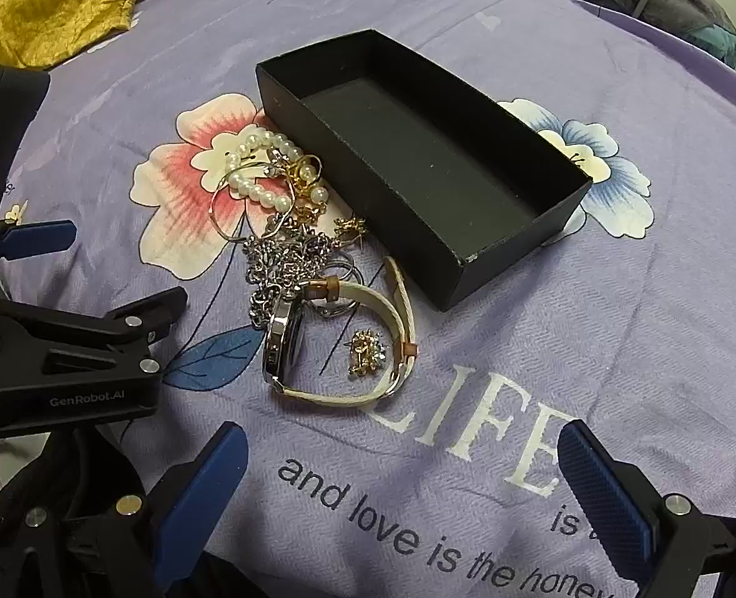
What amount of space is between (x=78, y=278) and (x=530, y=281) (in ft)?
0.856

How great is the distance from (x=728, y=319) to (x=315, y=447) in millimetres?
249

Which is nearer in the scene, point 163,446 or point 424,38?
point 163,446

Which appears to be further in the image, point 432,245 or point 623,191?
point 623,191

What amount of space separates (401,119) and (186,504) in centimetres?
24.6

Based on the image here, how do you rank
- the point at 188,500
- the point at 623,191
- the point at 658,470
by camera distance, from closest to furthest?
1. the point at 188,500
2. the point at 658,470
3. the point at 623,191

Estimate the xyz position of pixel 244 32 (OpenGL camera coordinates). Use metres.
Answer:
(-0.132, 0.273, -0.310)

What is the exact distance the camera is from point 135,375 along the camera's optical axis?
0.107 m

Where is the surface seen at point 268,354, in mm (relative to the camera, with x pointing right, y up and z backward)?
(-38, -21, -141)

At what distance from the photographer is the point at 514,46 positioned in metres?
0.295

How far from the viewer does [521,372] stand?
0.154 meters

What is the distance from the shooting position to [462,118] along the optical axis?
0.215m

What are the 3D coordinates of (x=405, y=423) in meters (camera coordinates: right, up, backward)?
(0.015, -0.053, -0.156)

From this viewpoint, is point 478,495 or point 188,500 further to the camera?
point 478,495

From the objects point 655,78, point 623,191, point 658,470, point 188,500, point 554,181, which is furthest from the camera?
point 655,78

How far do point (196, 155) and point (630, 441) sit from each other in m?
0.298

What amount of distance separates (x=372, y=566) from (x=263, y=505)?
0.051 m

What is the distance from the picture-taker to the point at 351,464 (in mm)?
149

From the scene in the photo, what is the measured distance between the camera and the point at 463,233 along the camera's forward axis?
196mm

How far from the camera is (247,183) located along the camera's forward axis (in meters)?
0.208

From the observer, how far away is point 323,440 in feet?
0.504

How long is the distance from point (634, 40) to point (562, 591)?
1.850 ft

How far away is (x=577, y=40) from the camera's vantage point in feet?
1.010
